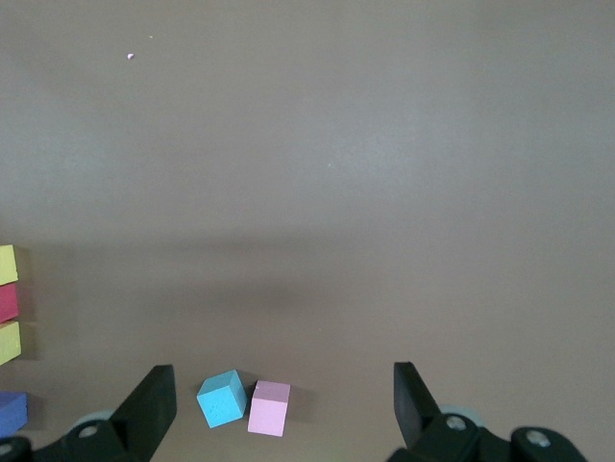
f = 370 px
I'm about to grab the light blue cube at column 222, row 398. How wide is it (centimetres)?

8.0 centimetres.

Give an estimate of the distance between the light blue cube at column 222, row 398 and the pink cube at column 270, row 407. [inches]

3.1 inches.

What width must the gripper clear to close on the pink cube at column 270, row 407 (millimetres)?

58 millimetres.

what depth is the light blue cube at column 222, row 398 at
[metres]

0.605 metres.

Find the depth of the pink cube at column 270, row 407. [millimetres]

607 millimetres.

